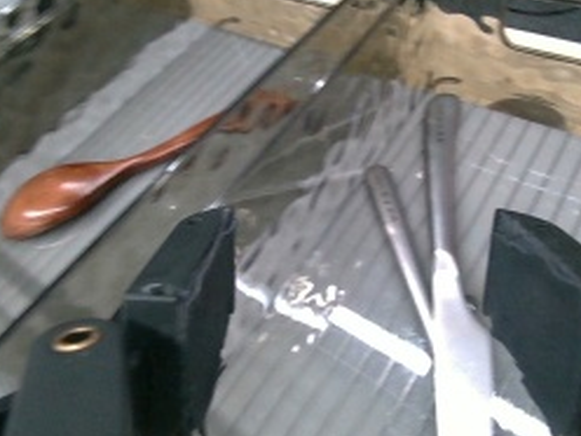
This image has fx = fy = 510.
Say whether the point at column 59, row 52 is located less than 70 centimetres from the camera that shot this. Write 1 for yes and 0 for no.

1

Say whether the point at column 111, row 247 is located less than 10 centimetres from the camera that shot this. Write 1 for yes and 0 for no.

0

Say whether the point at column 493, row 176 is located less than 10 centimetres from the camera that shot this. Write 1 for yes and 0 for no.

0

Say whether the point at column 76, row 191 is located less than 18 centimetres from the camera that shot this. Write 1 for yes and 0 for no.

0

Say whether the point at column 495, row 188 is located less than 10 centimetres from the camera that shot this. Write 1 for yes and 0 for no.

0

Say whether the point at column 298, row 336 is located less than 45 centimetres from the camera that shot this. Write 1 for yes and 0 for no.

1

